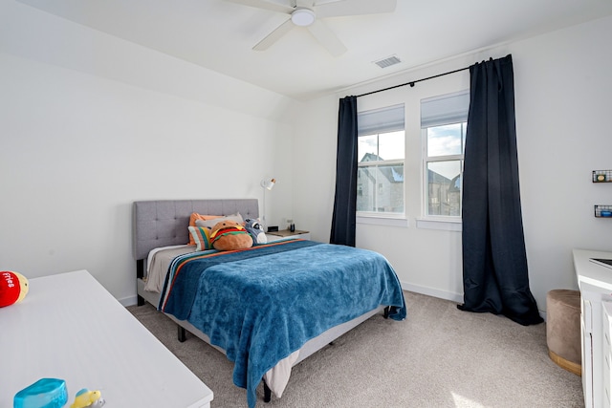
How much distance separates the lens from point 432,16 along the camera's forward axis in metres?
2.39

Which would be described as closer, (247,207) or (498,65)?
(498,65)

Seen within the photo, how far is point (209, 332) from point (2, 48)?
2893 mm

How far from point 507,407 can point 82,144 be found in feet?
12.9

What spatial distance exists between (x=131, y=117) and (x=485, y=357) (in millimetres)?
3986

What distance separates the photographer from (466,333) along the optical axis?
2.49m

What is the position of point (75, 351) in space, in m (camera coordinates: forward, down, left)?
(0.85, 0.44, 0.69)

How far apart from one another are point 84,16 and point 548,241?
4555 millimetres

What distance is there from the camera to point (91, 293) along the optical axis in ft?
4.31

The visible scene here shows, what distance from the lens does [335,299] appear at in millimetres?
2070

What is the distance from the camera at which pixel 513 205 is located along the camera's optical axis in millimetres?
2783

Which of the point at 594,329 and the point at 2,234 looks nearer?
the point at 594,329

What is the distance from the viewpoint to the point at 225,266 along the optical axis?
2191mm

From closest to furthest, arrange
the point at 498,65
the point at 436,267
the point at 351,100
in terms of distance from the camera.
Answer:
the point at 498,65, the point at 436,267, the point at 351,100

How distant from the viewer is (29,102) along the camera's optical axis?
8.21 feet

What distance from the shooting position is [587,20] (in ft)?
8.14

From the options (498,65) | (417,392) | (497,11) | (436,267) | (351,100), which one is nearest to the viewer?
(417,392)

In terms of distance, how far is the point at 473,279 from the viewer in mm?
2953

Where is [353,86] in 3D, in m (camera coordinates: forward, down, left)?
(3.99, -1.65, -0.66)

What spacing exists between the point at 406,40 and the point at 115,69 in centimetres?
293

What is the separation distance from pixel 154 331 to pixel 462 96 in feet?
12.8

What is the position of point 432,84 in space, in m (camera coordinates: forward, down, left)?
(3.33, -1.40, -1.48)

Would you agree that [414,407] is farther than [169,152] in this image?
No
